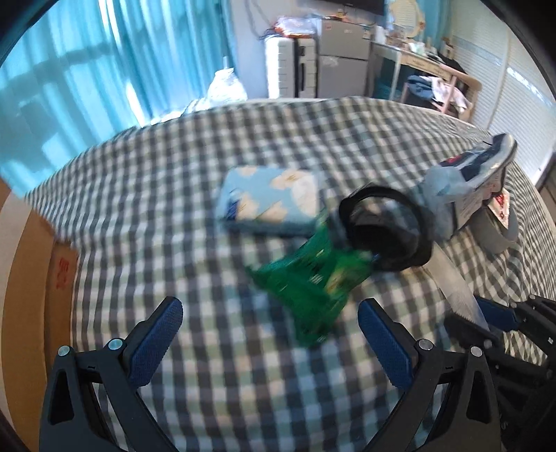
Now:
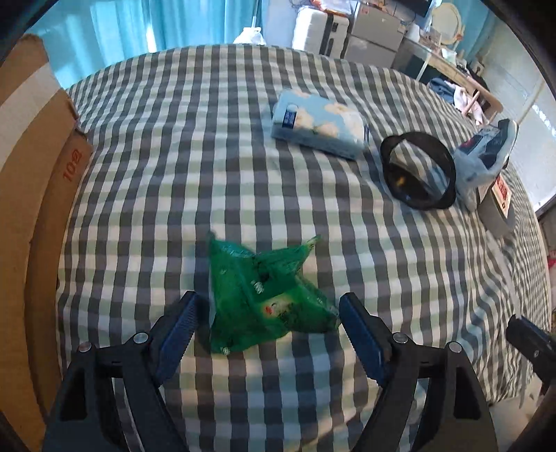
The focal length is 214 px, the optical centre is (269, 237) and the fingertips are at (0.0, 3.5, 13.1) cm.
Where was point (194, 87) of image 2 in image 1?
[152, 178]
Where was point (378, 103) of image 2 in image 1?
[342, 143]
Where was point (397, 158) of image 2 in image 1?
[366, 210]
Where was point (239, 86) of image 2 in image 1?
[192, 169]
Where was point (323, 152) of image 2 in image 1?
[278, 236]
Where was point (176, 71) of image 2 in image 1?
[134, 160]
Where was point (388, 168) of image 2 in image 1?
[352, 231]
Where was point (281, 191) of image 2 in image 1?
[238, 292]
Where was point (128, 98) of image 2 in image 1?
[97, 197]
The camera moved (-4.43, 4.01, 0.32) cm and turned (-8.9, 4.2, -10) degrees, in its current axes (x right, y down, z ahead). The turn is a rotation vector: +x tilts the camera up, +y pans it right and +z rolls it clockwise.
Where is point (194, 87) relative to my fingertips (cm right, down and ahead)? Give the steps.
Same point in image 1: (152, 178)
Lens distortion: large, but it has little effect on this depth
Corrected for the turn = (152, 178) rotated by (8.9, -4.2, 10) degrees = (139, 113)
Shift in x = 139 - 194 = -55 px
Pixels from centre = 139 - 269 = -130 px
Depth = (focal length * move right - pixels from centre * move ahead) / shift = (214 * (-4.43) - (-130) * 0.32) / (-55) = (-948.02 - (-41.6)) / (-55) = -906.42 / (-55) = 16.5 cm
Right of the camera: about -7.5 cm
Down from the camera: about -14.9 cm
Offset = (right, down, depth) - fingertips = (-7.5, -14.9, 16.5) - (0.0, 3.5, 13.1) = (-7.5, -18.4, 3.4) cm
Is that point where the fingertips would close? no
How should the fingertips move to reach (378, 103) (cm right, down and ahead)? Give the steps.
Same point in image 1: (342, 143)
Lens distortion: too large to triangulate
Estimated depth: about 19.1 cm
Right of the camera: about 12.8 cm
Down from the camera: about -15.9 cm
Offset = (right, down, depth) - fingertips = (12.8, -15.9, 19.1) - (0.0, 3.5, 13.1) = (12.8, -19.4, 6.0) cm
Is that point where the fingertips would close? no
